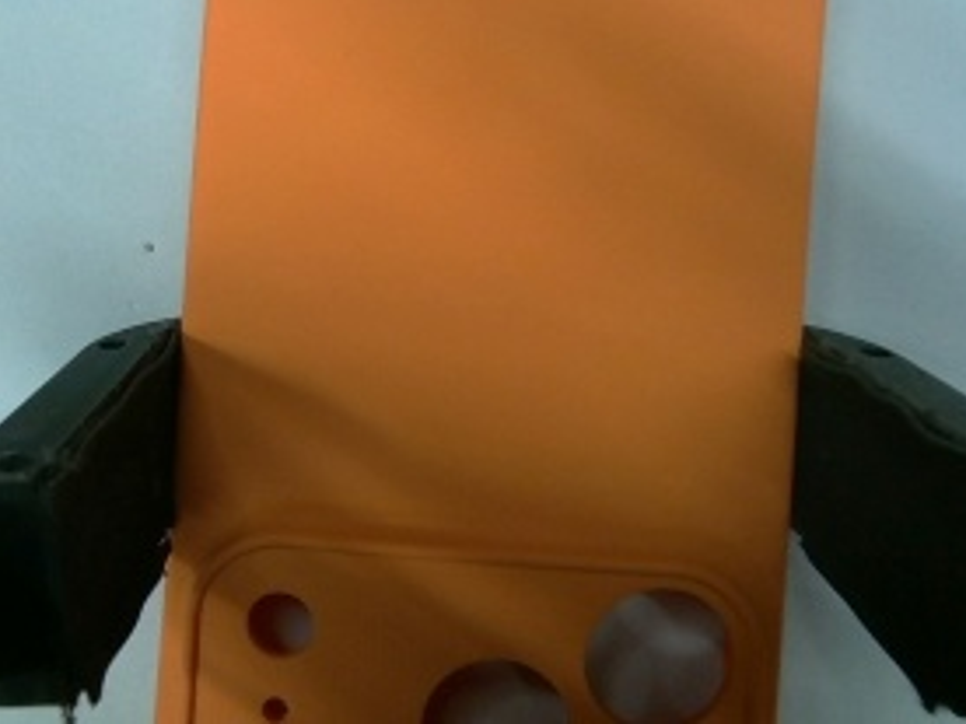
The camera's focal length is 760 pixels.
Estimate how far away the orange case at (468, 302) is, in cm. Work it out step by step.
Physical size ~ 6.7 cm
Opposite edges: (190, 283), (798, 325)
Size in pixels = sqrt((798 - 190)**2 + (325 - 283)**2) = 609 px
Depth = focal length * physical size / size in pixels = 760 * 6.7 / 609 = 8.4 cm
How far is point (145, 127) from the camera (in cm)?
10.2
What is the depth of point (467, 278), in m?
0.081
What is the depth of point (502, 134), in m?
0.081
